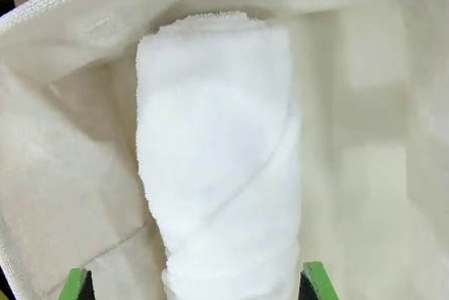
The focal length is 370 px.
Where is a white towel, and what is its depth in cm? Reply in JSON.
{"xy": [218, 187], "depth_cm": 16.7}
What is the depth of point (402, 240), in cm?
22.6
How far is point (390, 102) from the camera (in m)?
0.199
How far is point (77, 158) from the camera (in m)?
0.208
